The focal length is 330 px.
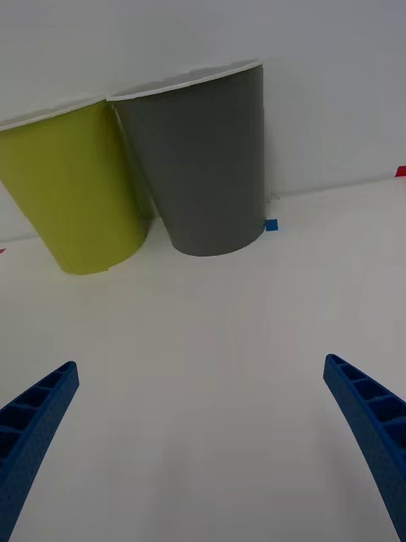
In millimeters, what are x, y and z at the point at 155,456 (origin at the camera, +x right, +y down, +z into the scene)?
(-35, 144, 261)

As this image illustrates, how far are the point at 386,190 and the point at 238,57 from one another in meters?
0.318

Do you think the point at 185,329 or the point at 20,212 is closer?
the point at 185,329

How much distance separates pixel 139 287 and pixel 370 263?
0.976 feet

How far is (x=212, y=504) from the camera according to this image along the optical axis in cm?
22.4

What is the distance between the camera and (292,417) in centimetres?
26.3

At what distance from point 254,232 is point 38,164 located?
30.3 cm

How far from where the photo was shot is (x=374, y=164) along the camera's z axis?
0.571m

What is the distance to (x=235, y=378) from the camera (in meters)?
0.305

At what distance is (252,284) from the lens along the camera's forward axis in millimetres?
416

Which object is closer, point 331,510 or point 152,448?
point 331,510

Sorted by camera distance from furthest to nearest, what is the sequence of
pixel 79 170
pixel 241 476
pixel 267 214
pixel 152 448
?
pixel 267 214, pixel 79 170, pixel 152 448, pixel 241 476

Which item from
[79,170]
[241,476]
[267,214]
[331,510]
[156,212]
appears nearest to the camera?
[331,510]

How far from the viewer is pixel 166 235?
0.579 metres

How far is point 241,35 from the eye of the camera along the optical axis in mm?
480

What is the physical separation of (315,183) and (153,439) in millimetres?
505

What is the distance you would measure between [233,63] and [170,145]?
0.211 metres

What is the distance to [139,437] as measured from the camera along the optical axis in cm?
27.7

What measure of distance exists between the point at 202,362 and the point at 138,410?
7.5cm

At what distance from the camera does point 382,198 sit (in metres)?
0.525

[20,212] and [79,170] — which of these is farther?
[20,212]

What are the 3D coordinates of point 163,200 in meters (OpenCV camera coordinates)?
(-0.049, -0.101, 0.460)

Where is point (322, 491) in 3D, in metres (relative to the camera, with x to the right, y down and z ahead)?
(0.081, 0.144, 0.217)
